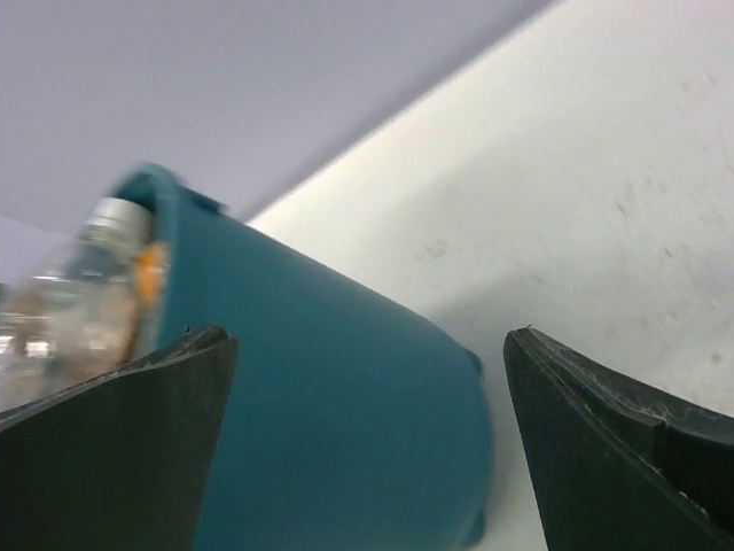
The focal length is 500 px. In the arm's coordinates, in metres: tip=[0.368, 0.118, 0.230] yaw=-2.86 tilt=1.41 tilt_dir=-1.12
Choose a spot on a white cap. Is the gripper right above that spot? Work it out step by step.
White cap: pixel (119, 215)
Spot straight below the gripper: (653, 428)
Error right in the image ≈ -0.180 m
Error up in the image ≈ 0.112 m
Image right, in the arm's axes = (cos(yaw), sin(yaw)) = (cos(-2.86), sin(-2.86)) = (-0.961, -0.278)
Image up, in the arm's axes = (-sin(yaw), cos(yaw)) = (0.278, -0.961)
Move = error right × image right + error up × image up = -0.180 × (-0.961, -0.278) + 0.112 × (0.278, -0.961) = (0.204, -0.058) m
Goal = tip + move = (0.368, 0.118) + (0.204, -0.058) = (0.572, 0.060) m
Length of the move = √(0.204² + (-0.058)²) = 0.212 m
Lined up (within 0.02 m)? 0.212 ≥ 0.02, so no
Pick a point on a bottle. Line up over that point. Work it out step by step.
Bottle: pixel (55, 332)
Spot straight below the gripper: (653, 428)
Error right in the image ≈ -0.178 m
Error up in the image ≈ 0.035 m
Image right, in the arm's axes = (cos(yaw), sin(yaw)) = (cos(-2.86), sin(-2.86)) = (-0.961, -0.278)
Image up, in the arm's axes = (-sin(yaw), cos(yaw)) = (0.278, -0.961)
Move = error right × image right + error up × image up = -0.178 × (-0.961, -0.278) + 0.035 × (0.278, -0.961) = (0.181, 0.016) m
Goal = tip + move = (0.368, 0.118) + (0.181, 0.016) = (0.549, 0.134) m
Length of the move = √(0.181² + 0.016²) = 0.182 m
Lined up already (within 0.02 m)? 0.182 ≥ 0.02, so no
